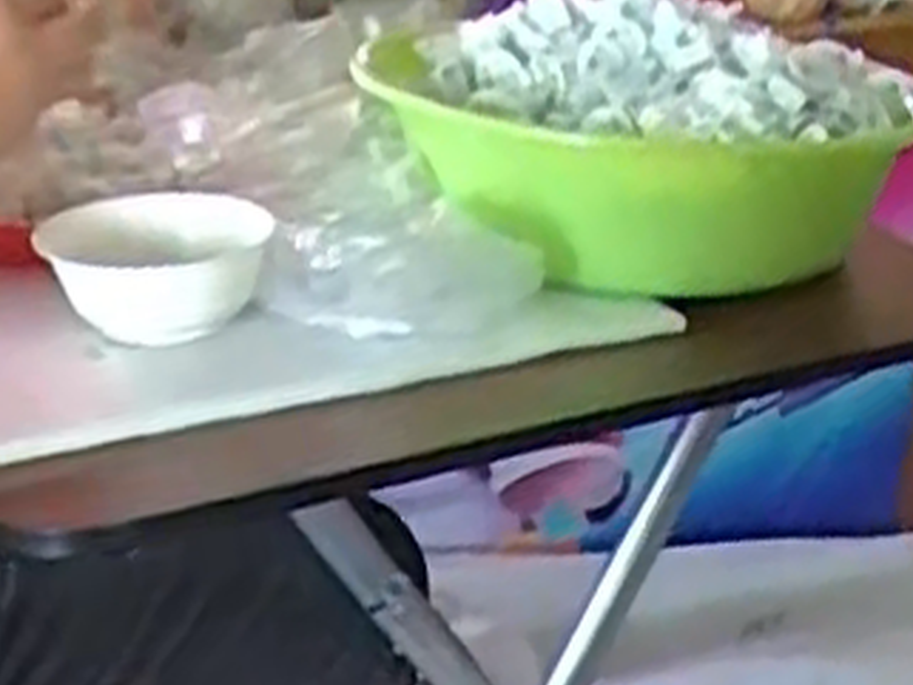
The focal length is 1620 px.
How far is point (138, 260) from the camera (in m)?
0.81
